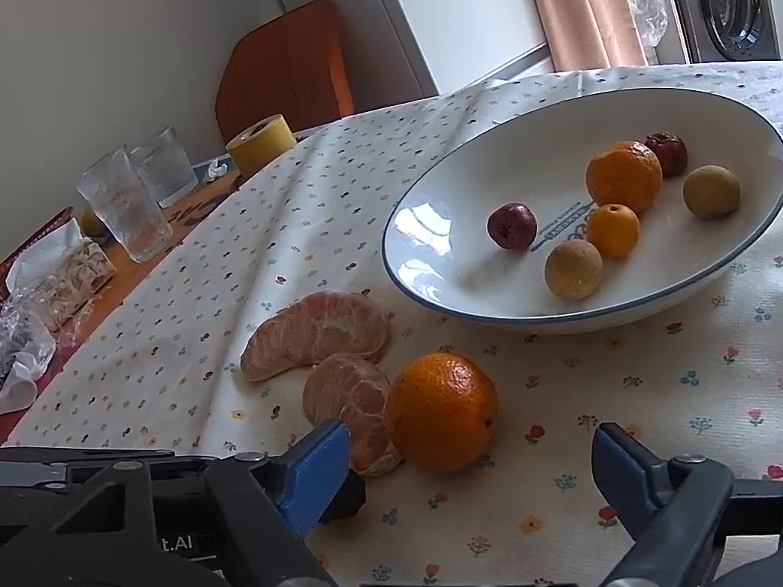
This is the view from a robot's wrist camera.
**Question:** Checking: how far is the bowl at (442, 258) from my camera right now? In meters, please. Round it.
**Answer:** Around 0.29 meters.

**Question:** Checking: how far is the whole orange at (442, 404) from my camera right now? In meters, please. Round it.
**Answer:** Around 0.19 meters.

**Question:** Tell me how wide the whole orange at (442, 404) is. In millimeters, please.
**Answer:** Around 40 millimeters, I'd say.

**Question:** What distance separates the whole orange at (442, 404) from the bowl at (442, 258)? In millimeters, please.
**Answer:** 119 millimeters

